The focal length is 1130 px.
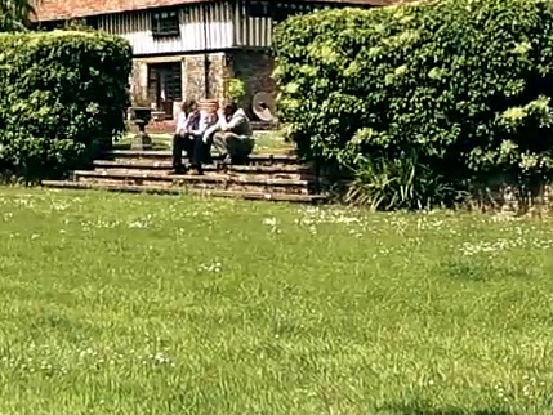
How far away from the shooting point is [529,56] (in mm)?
14438

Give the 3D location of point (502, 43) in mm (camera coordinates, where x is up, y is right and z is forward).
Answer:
(2127, 2905, 14597)

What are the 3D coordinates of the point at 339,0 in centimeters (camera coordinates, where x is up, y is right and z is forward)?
(715, 217, 3866)

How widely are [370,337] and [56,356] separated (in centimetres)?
186

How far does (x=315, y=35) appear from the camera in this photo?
1659 cm

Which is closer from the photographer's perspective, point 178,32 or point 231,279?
point 231,279

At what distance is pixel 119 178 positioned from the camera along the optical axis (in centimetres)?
1946

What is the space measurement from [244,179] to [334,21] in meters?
3.01

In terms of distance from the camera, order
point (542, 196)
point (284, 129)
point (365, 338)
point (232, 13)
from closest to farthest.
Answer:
point (365, 338) < point (542, 196) < point (284, 129) < point (232, 13)

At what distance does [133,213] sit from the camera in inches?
576

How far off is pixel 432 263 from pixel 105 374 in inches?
185

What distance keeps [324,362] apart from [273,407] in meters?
0.98

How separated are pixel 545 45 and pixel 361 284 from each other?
6.93m

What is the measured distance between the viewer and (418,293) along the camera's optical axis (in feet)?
27.3

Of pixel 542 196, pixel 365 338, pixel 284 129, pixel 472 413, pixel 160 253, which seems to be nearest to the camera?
pixel 472 413

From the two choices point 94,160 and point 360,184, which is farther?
point 94,160

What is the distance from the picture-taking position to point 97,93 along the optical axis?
2035 centimetres

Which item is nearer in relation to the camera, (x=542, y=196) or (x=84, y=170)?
(x=542, y=196)

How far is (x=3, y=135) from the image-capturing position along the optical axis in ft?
66.2

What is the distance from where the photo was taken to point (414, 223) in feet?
44.3

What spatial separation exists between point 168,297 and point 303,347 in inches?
74.8

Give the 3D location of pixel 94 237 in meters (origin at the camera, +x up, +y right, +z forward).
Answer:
(-0.32, -1.91, 11.80)

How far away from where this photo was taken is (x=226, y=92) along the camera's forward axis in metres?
34.6
